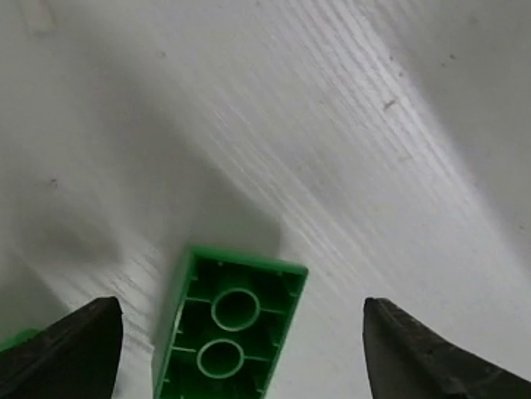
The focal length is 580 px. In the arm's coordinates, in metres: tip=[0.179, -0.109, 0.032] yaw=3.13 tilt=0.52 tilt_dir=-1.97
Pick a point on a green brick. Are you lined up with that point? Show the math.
Green brick: pixel (228, 332)
Spot straight below the gripper: (234, 298)
Offset right in the picture ≈ -0.002 m
Offset up in the picture ≈ -0.011 m
Picture right, in the arm's axes = (cos(yaw), sin(yaw)) = (cos(3.13), sin(3.13)) = (-1.000, 0.012)
Picture up, in the arm's axes = (-sin(yaw), cos(yaw)) = (-0.012, -1.000)
Move = offset right × picture right + offset up × picture up = -0.002 × (-1.000, 0.012) + (-0.011) × (-0.012, -1.000) = (0.002, 0.011) m
New position = tip + move = (0.179, -0.109) + (0.002, 0.011) = (0.181, -0.098) m
Length of the move = √(0.002² + 0.011²) = 0.011 m
Lined up (within 0.02 m)? 0.011 < 0.02, so yes
